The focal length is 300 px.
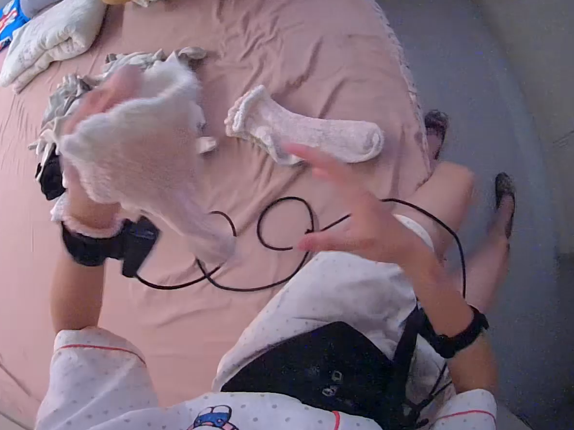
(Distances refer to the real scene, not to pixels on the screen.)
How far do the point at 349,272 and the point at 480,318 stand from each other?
19.9cm

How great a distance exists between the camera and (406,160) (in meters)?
0.522

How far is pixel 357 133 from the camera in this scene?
0.505 meters

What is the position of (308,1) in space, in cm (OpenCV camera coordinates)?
(7.4, -49.8, 57.5)

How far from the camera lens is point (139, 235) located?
269 millimetres

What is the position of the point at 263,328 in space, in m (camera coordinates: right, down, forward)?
(-0.030, 0.168, 0.418)

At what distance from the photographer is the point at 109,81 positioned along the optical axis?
0.485 feet

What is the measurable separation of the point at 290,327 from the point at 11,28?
138.8 cm

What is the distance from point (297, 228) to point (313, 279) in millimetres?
106

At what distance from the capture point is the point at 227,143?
55.7 cm

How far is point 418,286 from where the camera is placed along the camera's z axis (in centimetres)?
29.5

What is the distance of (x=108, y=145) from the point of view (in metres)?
0.137

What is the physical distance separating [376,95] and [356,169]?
0.172 meters

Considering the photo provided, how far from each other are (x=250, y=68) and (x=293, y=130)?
187 millimetres

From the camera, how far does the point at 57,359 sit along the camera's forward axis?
21.9cm

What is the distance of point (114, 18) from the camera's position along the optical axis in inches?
24.09

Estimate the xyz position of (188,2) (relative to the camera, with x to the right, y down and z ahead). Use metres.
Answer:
(-0.229, -0.548, 0.594)

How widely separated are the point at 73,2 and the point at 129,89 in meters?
0.845
